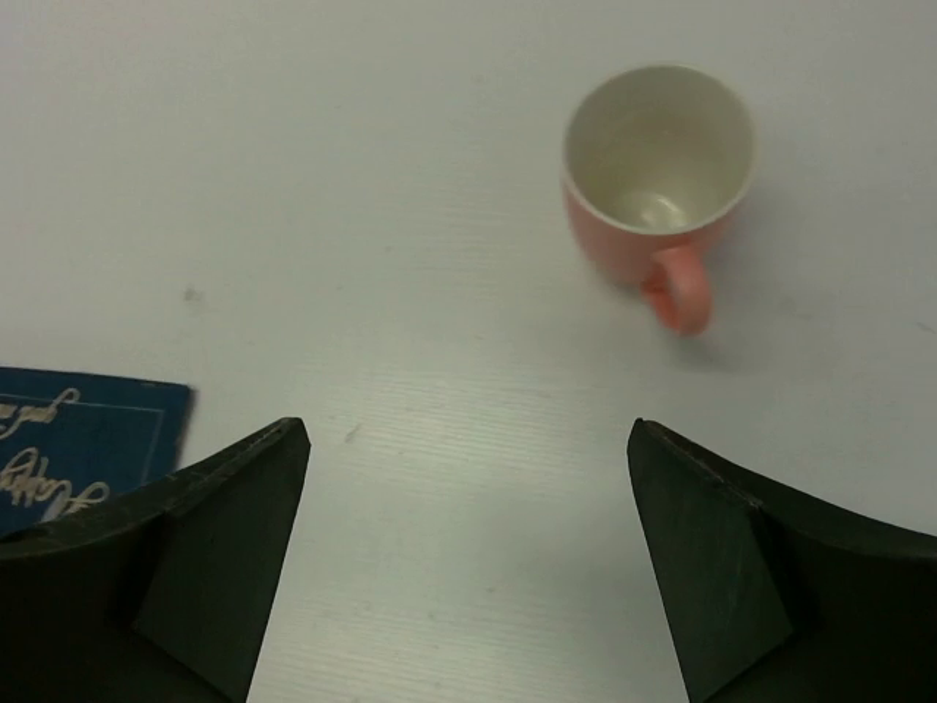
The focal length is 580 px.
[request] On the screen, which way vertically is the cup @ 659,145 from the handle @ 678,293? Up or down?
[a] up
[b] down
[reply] a
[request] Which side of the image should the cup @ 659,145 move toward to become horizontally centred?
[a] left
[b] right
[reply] a
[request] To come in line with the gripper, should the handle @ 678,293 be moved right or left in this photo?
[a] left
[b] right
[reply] a
